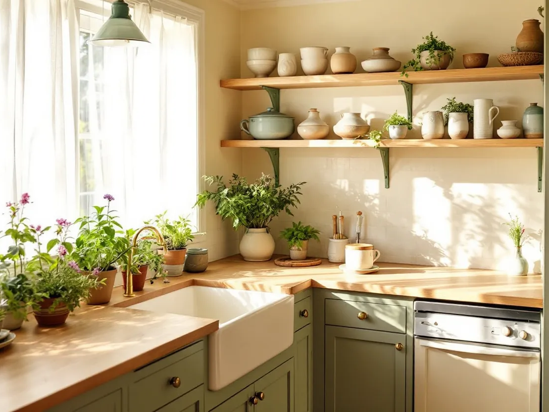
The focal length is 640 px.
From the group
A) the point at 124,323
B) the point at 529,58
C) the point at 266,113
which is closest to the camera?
the point at 124,323

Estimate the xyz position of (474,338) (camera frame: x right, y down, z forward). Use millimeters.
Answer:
(918, 609, 2942)

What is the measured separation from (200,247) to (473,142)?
1.62m

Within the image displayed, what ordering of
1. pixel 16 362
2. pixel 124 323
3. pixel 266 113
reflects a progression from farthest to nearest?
pixel 266 113 > pixel 124 323 > pixel 16 362

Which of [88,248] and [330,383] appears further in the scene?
[330,383]

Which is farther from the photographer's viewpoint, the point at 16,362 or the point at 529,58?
the point at 529,58

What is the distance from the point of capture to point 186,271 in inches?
135

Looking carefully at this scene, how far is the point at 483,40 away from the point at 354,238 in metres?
1.34

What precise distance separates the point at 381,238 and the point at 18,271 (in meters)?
2.10

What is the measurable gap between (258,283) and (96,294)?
2.70 feet

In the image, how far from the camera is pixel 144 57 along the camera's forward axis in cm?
326

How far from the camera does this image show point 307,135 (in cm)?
375

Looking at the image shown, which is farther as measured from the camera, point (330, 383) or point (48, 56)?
point (330, 383)

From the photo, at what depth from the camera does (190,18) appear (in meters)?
3.56

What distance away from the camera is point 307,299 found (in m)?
3.23

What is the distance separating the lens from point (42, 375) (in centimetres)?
179

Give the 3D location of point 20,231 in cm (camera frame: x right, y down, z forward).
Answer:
(-92, 9, 233)

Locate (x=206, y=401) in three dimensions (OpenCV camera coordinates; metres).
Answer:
(-0.25, 0.73, 2.39)

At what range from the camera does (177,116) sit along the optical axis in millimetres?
3544

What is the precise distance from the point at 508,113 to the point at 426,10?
746 mm

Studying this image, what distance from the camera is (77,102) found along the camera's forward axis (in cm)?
281

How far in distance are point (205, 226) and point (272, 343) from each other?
116 centimetres

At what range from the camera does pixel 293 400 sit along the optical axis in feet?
10.1
